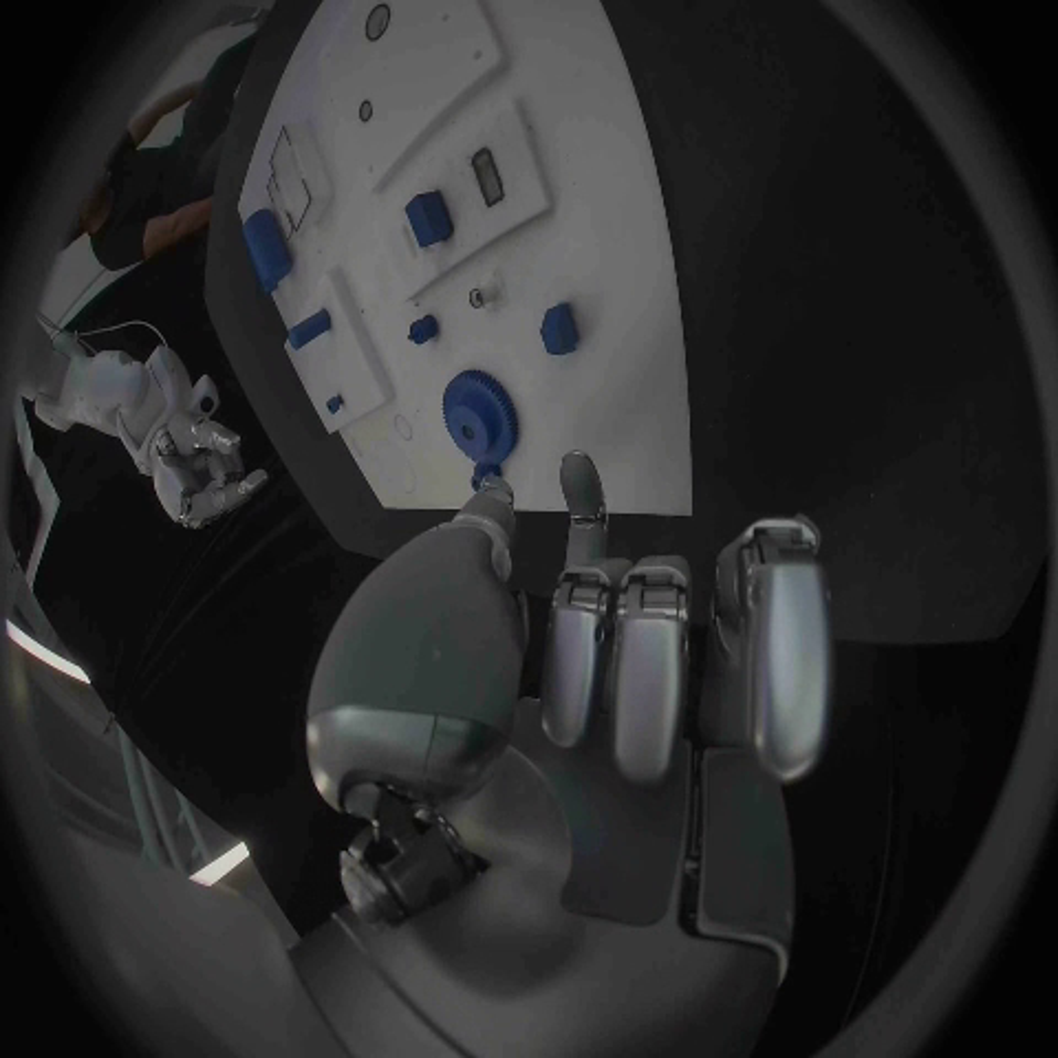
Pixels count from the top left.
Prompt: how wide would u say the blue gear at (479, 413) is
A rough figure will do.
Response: 6 cm

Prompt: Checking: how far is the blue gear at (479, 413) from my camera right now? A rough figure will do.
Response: 20 cm

